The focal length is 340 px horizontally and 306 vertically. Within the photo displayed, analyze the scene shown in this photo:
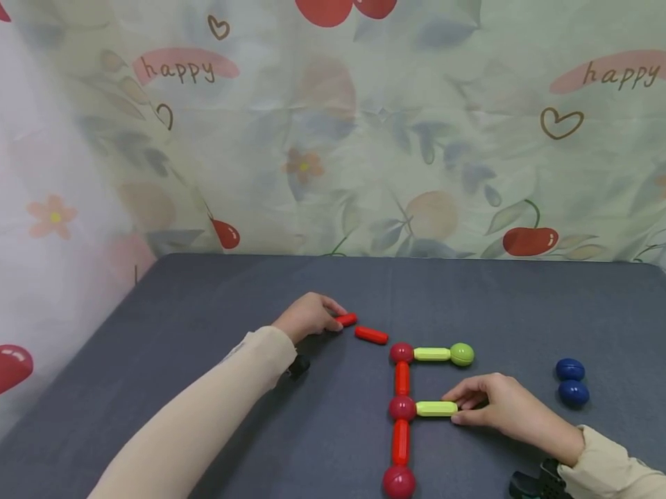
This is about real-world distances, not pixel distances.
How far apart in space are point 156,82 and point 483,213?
0.57 meters

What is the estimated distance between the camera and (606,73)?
1.344 ft

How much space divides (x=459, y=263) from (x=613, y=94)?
0.38m

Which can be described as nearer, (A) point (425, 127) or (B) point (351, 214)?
(A) point (425, 127)

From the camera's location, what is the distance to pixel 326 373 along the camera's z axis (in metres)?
0.49

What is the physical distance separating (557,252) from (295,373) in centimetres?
54.7

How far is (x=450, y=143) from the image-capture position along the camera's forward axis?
0.55m

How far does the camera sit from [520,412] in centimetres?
34.5

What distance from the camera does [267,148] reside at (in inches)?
23.38

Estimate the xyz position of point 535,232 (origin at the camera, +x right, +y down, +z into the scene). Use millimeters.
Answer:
(381, -35, 610)

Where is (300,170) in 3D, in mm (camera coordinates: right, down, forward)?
(-56, -156, 622)

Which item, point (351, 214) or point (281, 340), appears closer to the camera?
point (281, 340)

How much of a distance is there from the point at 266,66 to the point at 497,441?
63.8 centimetres

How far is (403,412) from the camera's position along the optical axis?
1.383ft

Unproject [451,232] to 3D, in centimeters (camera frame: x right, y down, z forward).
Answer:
(23.1, -3.7, 65.2)

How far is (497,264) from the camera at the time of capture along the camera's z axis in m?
0.66

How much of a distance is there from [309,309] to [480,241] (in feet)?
1.24

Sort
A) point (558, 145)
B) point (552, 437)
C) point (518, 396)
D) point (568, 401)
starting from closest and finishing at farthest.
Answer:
point (552, 437) < point (518, 396) < point (568, 401) < point (558, 145)

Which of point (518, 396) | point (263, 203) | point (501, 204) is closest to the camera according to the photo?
point (518, 396)

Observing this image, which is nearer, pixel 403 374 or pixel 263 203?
pixel 403 374

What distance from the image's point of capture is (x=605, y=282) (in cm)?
59.6

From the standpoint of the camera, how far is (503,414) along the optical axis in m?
0.36

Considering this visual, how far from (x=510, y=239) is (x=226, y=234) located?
559 millimetres
